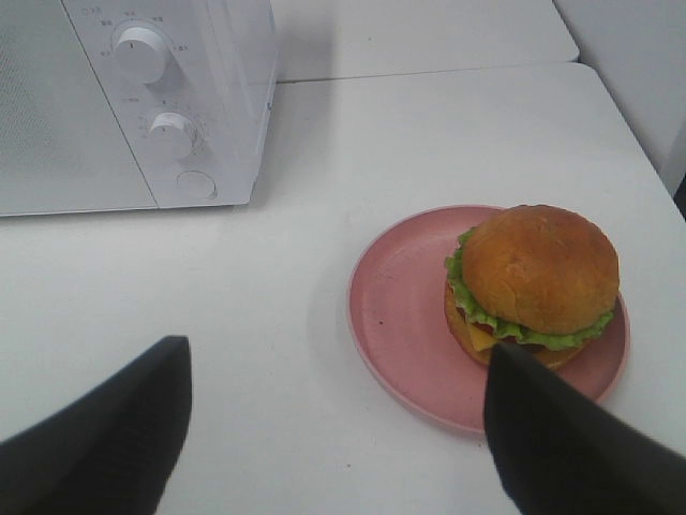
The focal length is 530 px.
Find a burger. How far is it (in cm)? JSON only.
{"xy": [532, 281], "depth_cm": 33.7}
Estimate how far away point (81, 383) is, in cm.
42.8
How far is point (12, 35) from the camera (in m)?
0.402
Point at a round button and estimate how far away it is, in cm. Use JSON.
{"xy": [142, 50], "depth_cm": 39.4}
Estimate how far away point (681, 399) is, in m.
0.370
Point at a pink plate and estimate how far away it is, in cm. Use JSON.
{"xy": [408, 349], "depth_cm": 41.3}
